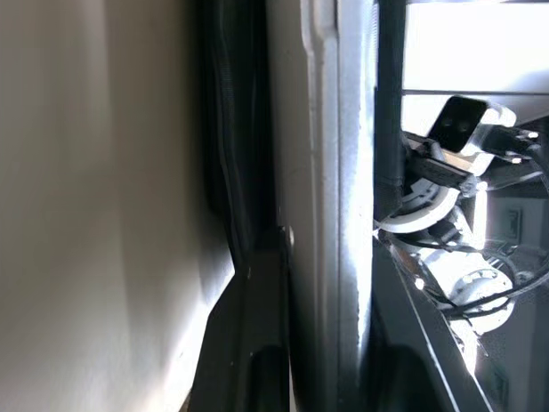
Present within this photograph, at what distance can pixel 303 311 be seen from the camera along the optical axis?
6.5 centimetres

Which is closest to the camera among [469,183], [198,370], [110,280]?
[198,370]

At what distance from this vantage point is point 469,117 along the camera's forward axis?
0.240 m

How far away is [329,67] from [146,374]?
10.5cm

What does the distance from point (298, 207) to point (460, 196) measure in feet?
0.688

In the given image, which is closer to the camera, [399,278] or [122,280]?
[399,278]

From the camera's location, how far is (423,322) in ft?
0.206

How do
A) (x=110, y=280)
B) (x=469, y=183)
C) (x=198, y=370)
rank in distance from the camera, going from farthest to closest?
(x=469, y=183), (x=110, y=280), (x=198, y=370)

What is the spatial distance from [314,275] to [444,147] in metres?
0.223

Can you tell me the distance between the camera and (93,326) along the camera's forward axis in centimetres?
8.9

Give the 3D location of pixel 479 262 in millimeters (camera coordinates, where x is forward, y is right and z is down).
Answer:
(282, 167, 46)

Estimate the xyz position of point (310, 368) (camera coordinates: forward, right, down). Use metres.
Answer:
(0.066, 0.007, 0.031)

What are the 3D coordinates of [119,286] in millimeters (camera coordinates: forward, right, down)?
(97, -43, 22)

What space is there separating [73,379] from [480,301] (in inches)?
11.75

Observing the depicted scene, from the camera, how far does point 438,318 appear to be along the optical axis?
6.4 centimetres

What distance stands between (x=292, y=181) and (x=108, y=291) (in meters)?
0.062

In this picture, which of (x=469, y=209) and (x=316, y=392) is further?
(x=469, y=209)

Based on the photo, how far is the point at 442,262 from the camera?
282 millimetres

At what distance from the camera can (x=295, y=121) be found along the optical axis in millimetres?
61

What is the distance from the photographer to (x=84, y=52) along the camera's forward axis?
82mm

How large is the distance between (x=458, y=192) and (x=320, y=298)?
0.681ft

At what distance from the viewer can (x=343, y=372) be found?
6.2cm

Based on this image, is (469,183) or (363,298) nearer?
(363,298)
